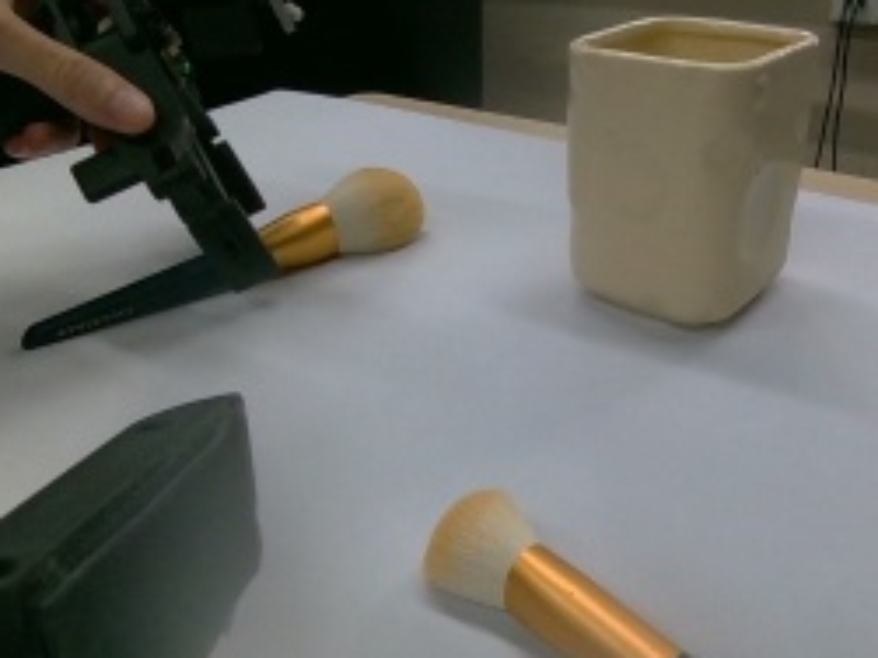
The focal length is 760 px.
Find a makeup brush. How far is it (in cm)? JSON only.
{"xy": [487, 561], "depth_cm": 19.7}
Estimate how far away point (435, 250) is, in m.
0.40
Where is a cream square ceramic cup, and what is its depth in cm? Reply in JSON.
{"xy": [687, 103], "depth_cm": 26.9}
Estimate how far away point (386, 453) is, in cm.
26.2
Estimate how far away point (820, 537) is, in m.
0.22
